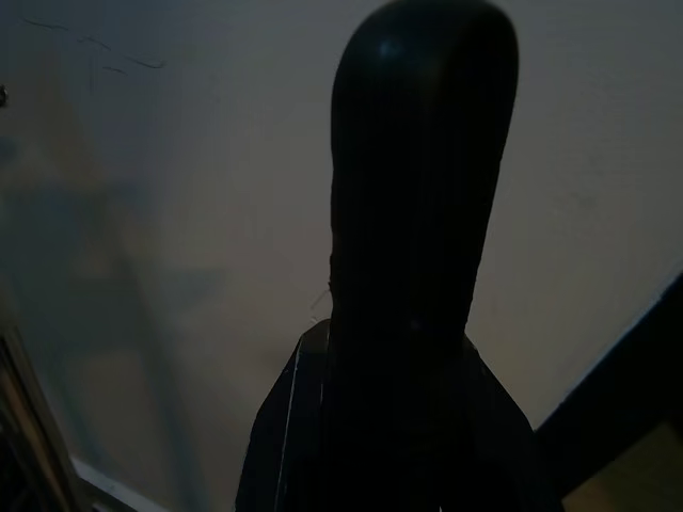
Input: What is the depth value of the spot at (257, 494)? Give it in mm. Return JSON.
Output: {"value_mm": 59}
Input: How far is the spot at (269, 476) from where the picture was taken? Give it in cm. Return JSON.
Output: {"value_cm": 6.0}
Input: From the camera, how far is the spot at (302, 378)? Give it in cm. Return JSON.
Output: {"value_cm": 7.1}
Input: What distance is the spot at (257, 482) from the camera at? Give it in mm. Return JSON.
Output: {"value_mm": 60}
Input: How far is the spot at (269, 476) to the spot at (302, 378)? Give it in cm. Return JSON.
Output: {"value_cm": 1.6}
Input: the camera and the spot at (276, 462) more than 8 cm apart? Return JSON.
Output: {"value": false}
